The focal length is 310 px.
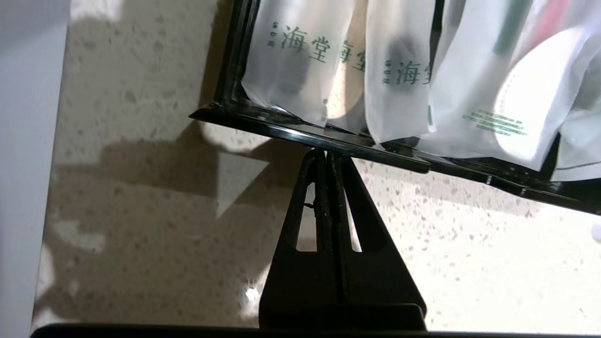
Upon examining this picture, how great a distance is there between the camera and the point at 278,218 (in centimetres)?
16.3

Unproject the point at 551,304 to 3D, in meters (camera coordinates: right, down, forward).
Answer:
(0.177, 0.094, 0.215)

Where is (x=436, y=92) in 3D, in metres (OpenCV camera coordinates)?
(0.054, -0.032, 0.123)

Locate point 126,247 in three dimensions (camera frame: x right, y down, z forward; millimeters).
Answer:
(-86, 37, 150)

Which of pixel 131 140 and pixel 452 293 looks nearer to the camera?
pixel 131 140

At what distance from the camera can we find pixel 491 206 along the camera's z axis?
0.184 metres

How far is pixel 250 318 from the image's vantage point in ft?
0.564

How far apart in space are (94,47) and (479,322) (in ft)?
0.894

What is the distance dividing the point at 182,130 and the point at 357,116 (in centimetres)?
8.0

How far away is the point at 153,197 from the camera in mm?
148

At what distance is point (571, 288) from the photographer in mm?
215

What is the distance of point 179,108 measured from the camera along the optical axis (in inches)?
5.51

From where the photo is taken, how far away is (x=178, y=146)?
14.4 cm

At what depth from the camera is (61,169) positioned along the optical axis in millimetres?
136

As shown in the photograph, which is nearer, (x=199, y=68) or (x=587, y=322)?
(x=199, y=68)

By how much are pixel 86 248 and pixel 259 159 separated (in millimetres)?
94

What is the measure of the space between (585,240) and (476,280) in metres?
0.082

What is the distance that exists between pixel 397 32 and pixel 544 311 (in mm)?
230

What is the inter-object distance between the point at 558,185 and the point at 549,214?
0.062 meters

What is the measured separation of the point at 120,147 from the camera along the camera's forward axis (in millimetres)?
139
